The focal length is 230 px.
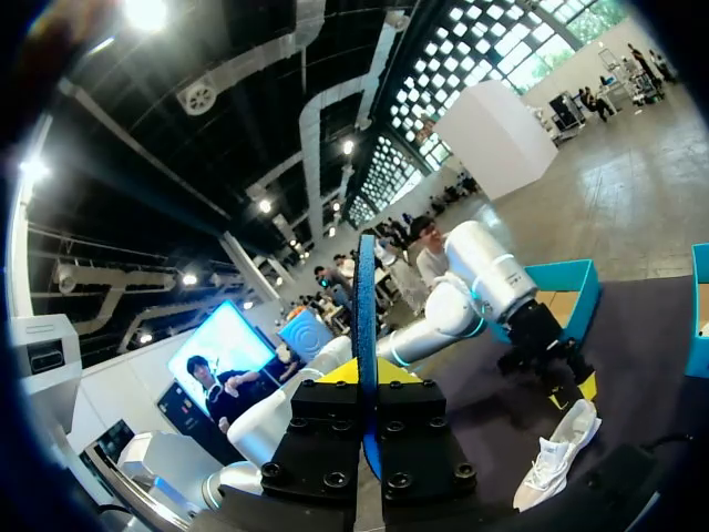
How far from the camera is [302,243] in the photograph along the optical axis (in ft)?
25.544

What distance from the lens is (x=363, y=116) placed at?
5.670 meters

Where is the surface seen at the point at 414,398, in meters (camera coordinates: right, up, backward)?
(0.017, -0.047, -0.077)

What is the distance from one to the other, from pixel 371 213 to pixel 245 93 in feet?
18.211

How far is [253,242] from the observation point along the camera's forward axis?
7.216 meters

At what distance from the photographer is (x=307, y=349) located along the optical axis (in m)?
3.151

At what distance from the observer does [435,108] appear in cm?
535.4

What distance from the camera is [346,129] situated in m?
6.078

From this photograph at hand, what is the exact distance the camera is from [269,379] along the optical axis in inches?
72.37

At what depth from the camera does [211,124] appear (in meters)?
3.100

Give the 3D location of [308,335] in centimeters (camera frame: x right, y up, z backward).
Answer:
(-87.2, -89.1, -315.0)

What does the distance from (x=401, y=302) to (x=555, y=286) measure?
3939mm

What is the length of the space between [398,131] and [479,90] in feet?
11.255

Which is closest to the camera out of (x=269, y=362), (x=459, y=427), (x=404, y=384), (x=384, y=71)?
(x=404, y=384)

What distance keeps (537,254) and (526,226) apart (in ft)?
3.241

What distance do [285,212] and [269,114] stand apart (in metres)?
3.837

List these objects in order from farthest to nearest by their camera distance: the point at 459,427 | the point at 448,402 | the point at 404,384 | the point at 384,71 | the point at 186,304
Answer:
the point at 186,304, the point at 384,71, the point at 448,402, the point at 459,427, the point at 404,384

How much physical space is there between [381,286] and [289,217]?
4.501 meters

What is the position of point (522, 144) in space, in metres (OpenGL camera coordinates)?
(3.449, 2.894, -3.869)

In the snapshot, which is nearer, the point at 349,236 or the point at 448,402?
the point at 448,402

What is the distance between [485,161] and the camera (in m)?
4.833

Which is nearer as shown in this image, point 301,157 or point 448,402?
point 448,402

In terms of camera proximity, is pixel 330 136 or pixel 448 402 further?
pixel 330 136
